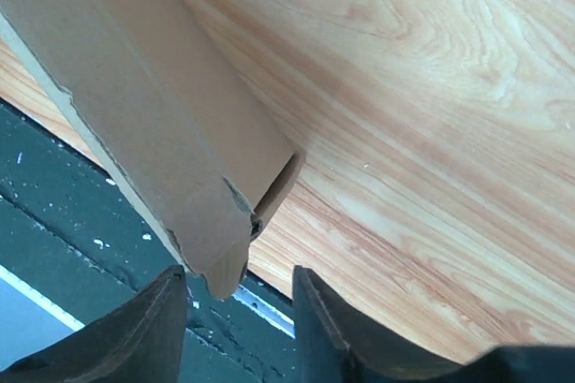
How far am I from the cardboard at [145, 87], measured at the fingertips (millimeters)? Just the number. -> 68
